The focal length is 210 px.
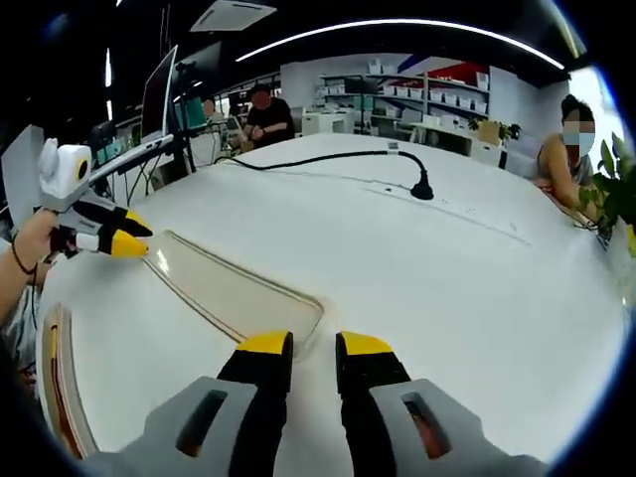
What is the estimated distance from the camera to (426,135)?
269.9cm

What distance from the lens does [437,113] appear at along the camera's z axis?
10.335 feet

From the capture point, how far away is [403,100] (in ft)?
11.264

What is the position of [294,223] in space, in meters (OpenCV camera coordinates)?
(-0.024, -0.018, 0.240)

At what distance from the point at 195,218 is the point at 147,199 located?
0.246m

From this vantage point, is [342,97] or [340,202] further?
[342,97]

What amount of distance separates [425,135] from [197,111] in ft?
10.290

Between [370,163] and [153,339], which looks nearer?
[153,339]

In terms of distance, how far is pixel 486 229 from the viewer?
216 mm

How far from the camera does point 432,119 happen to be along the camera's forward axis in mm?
2110

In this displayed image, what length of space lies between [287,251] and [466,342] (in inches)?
6.76

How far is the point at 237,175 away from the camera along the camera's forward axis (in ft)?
1.346

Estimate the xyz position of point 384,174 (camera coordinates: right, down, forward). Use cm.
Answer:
(13.3, -12.4, 37.8)

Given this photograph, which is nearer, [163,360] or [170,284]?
[163,360]

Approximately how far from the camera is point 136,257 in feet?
0.637

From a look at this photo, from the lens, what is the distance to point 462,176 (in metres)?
0.398

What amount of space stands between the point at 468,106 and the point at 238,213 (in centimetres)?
466.8

